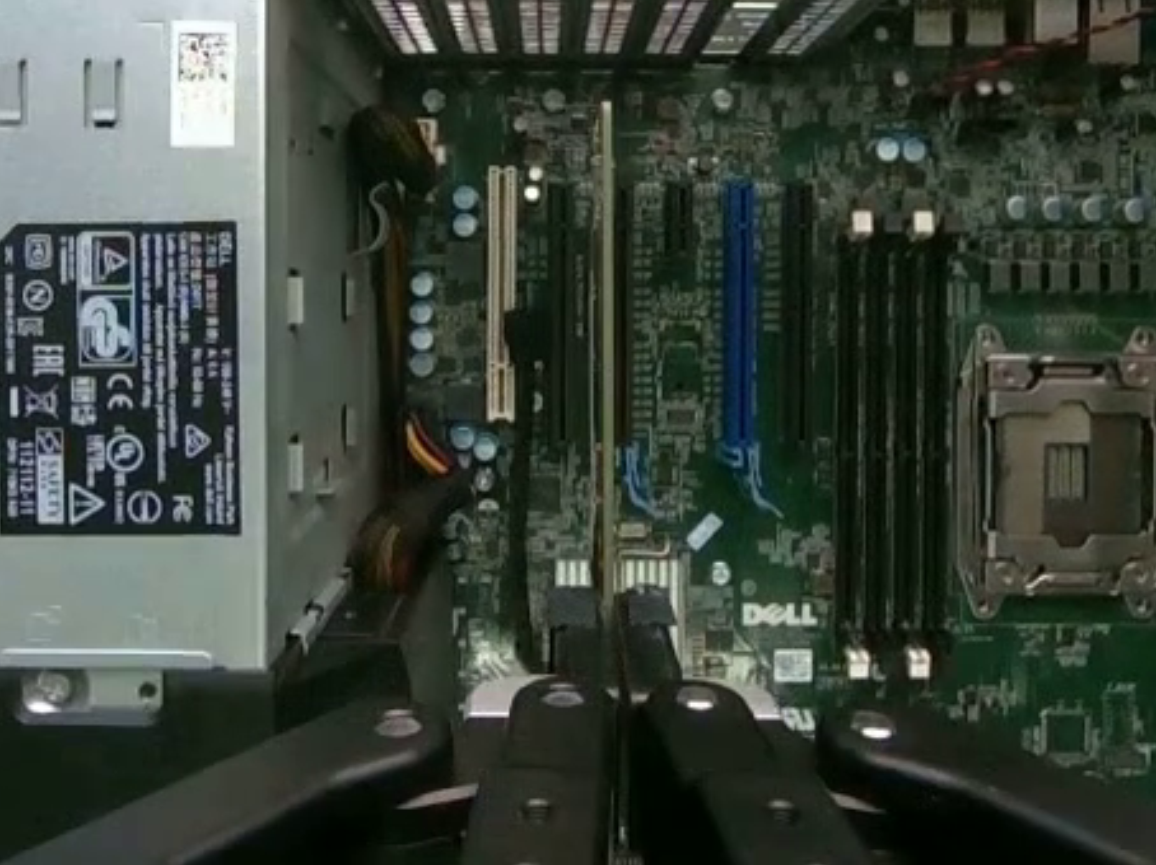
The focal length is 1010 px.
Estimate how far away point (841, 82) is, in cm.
35.1
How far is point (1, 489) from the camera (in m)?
0.20
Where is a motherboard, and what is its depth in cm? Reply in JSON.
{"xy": [966, 362], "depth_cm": 34.9}
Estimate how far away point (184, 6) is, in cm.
20.5
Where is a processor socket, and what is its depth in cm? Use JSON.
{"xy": [1063, 482], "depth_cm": 34.8}
